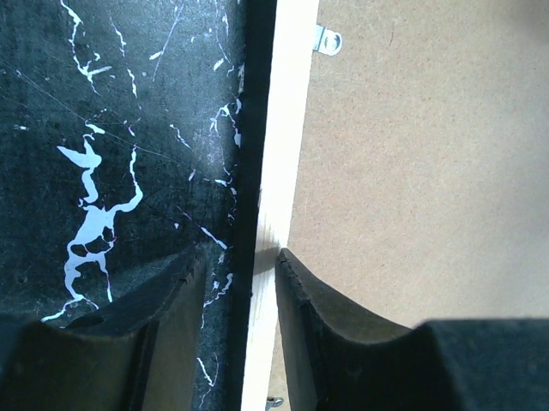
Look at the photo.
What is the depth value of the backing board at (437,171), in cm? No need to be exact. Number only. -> 19
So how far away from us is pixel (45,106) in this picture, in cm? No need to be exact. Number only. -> 11
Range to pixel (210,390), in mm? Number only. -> 201
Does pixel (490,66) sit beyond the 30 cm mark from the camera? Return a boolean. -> False
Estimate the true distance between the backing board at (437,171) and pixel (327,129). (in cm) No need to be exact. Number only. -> 7
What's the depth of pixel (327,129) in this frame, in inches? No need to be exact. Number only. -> 6
